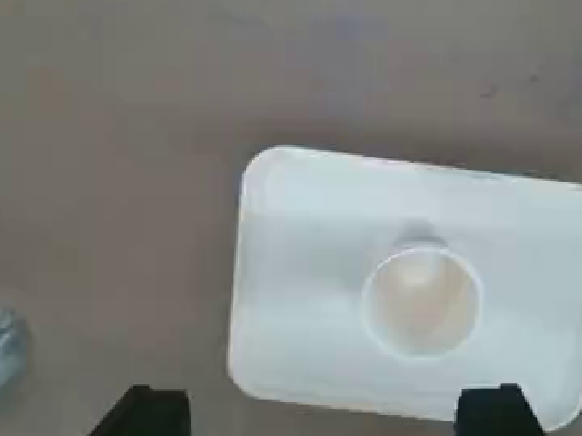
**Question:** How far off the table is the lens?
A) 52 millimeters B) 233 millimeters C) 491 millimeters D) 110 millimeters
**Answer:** C

